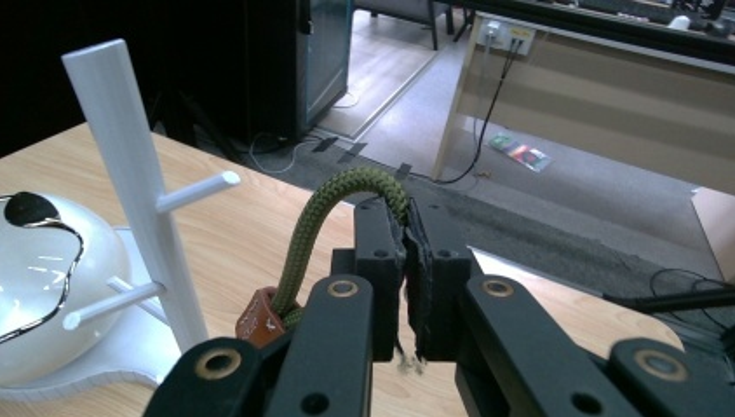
Question: distance camera the white peg stand at (129,175)
Answer: 15.9 cm

Question: distance camera pixel (734,123)
Answer: 110.3 cm

Question: distance camera pixel (432,149)
Answer: 182.9 cm

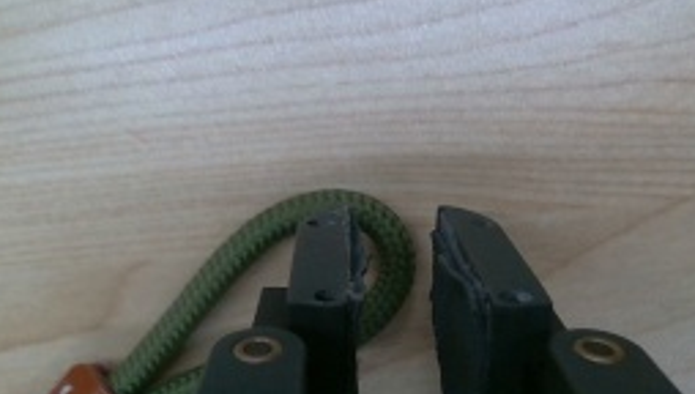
Question: distance camera pixel (291,362)
Answer: 6.7 cm

Question: distance camera pixel (160,17)
Answer: 11.9 cm

Question: distance camera pixel (491,343)
Answer: 7.3 cm

